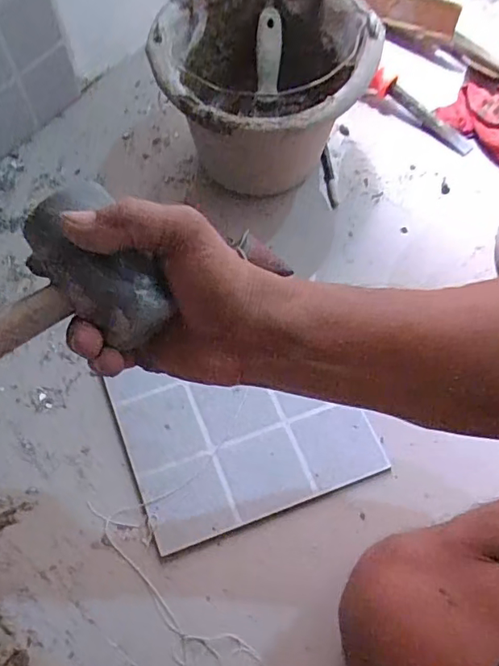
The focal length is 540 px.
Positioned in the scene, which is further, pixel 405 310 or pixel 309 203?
pixel 309 203

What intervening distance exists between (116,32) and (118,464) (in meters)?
0.769

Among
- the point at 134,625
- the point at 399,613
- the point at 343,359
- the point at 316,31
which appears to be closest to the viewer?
the point at 343,359

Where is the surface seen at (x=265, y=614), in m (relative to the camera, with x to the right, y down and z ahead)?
(0.015, 0.266, 0.486)

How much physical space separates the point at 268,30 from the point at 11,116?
34.5 centimetres

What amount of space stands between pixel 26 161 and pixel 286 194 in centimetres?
35.6

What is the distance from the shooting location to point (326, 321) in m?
0.313

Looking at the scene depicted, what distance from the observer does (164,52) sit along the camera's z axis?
603mm

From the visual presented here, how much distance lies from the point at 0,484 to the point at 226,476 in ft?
0.779

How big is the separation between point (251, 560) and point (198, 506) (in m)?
0.073

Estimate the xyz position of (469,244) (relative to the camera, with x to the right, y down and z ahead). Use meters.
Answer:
(0.267, -0.105, 0.689)

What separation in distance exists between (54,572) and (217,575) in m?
0.160

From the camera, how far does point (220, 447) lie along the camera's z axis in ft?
1.820

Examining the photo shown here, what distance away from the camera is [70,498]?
0.531 metres

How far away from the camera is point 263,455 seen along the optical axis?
552 millimetres

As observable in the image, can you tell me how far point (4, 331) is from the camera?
28.6 cm

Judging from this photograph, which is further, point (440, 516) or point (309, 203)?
point (309, 203)

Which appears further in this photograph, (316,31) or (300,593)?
(316,31)

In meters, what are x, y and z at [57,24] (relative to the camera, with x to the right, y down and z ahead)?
(-0.250, -0.398, 0.725)

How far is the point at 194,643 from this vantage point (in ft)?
1.549

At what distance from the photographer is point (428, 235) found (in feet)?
2.300

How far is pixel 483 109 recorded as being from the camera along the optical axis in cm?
75.8

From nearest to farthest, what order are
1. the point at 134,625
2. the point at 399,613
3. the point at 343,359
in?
the point at 343,359
the point at 399,613
the point at 134,625
